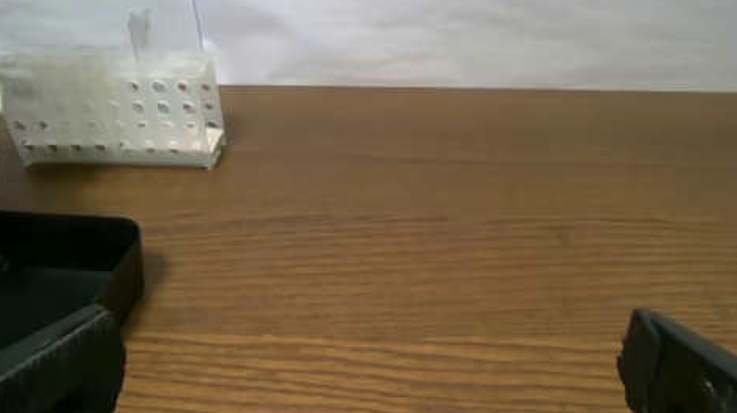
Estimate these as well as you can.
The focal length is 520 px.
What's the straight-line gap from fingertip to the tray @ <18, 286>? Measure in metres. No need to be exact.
Distance from the claw tips to the tray @ <18, 286> is estimated at 0.34 m.
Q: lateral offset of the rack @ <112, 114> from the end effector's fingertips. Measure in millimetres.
The TCP must translate sideways to align with the rack @ <112, 114>, by 248 mm to the left.
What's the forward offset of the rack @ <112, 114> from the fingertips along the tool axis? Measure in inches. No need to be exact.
The forward distance from the fingertips along the gripper's axis to the rack @ <112, 114> is 13 in.
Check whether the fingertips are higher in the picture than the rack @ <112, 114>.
No.
